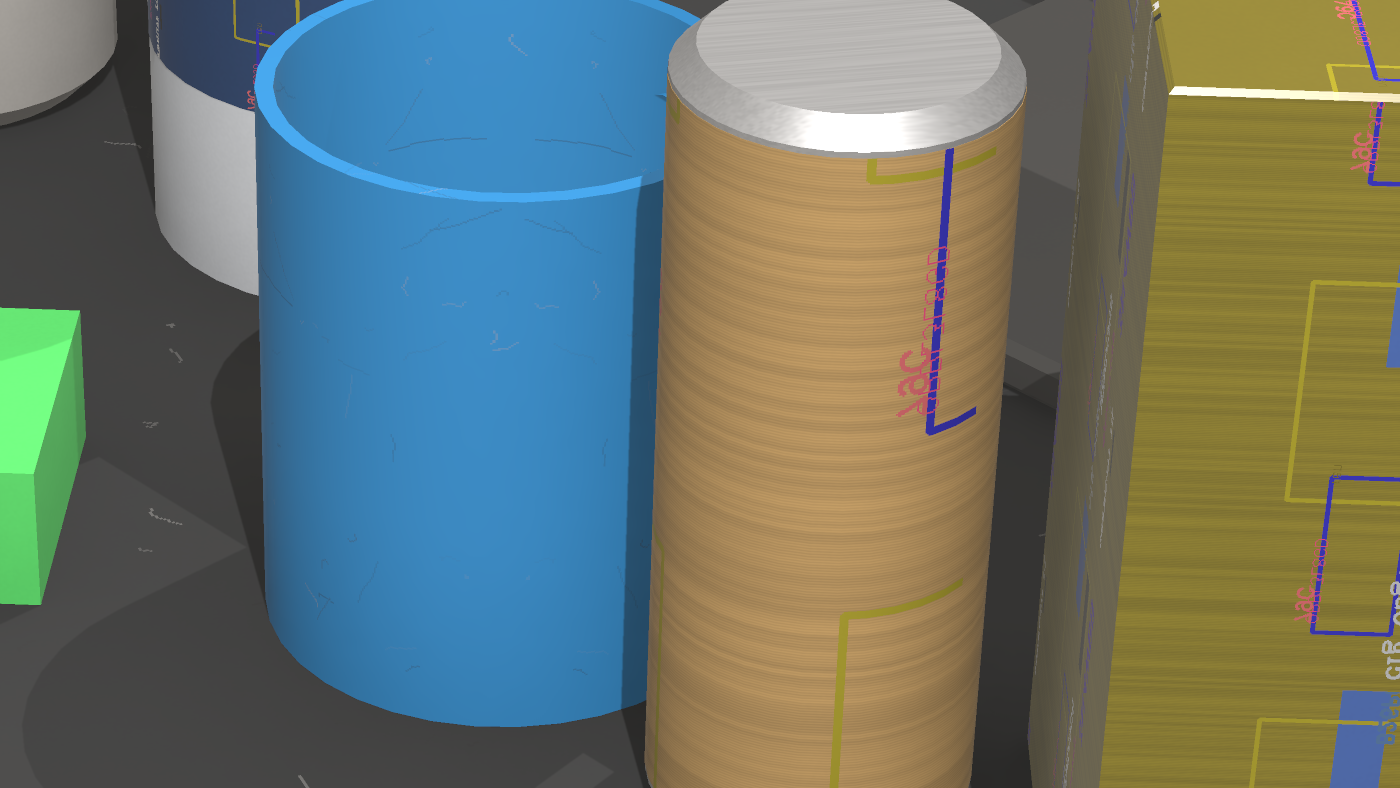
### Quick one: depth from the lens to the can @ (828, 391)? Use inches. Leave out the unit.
24.7

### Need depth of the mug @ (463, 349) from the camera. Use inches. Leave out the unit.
26.4

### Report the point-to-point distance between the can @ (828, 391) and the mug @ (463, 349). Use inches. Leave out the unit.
2.8

